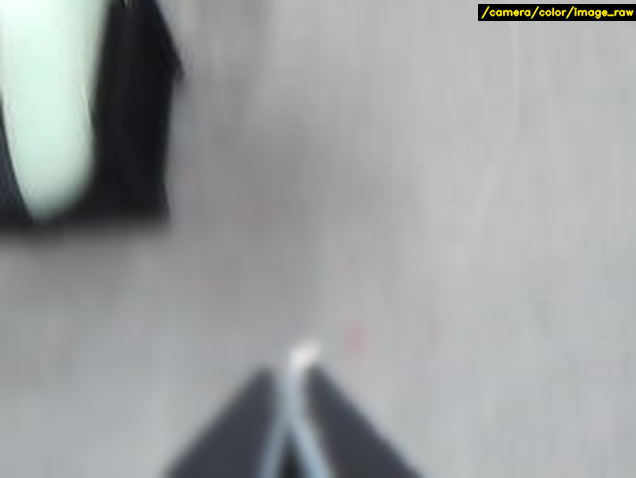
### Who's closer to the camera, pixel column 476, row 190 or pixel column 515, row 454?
That's pixel column 515, row 454.

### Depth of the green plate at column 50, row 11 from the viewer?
Close to 18.3 inches.

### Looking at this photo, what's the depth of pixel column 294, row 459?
Maybe 4.4 inches.

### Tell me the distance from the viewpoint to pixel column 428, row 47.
Pixel column 428, row 47 sits about 24.6 inches away.

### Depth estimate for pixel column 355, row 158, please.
Estimated at 23.2 inches.

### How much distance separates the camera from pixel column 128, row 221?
The camera is 23.1 inches from pixel column 128, row 221.

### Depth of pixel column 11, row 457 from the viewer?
The depth is 20.6 inches.

